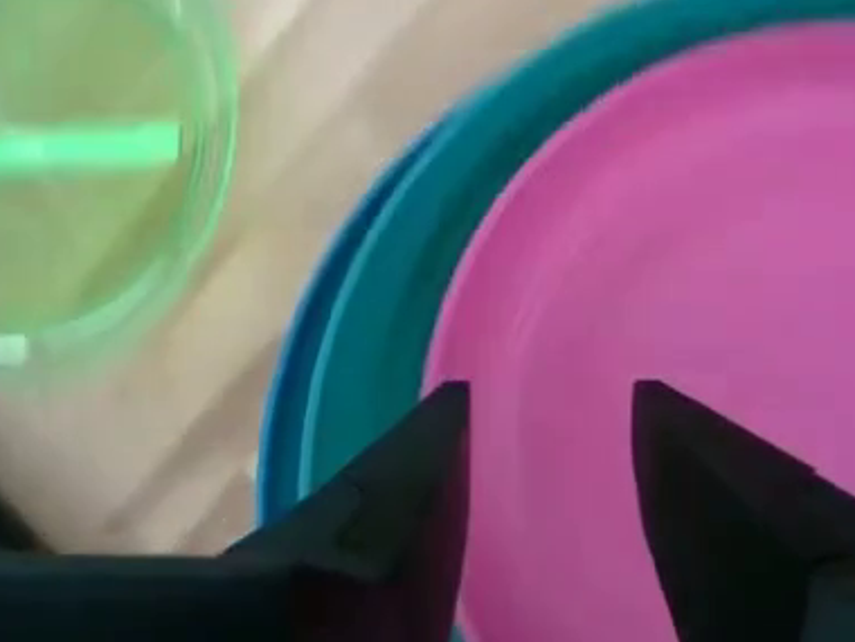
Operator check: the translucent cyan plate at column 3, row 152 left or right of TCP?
left
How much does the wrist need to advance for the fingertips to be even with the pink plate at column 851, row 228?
7.7cm forward.
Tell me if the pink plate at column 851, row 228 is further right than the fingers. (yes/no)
yes
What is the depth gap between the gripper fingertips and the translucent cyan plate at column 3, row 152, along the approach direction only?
About 13.1cm.
